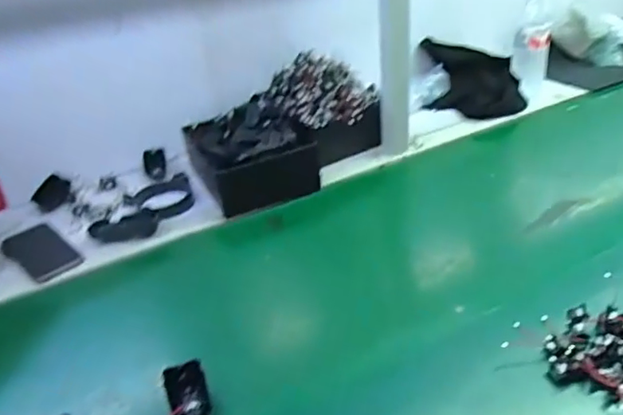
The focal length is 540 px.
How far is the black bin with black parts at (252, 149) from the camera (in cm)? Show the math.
Edges: (207, 189), (313, 142)
Real size ≈ 20.5 cm
Size in pixels = √((313 - 207)² + (189 - 142)²) = 116 px
Depth = focal length × real size / size in pixels = 540 × 20.5 / 116 = 95.4 cm
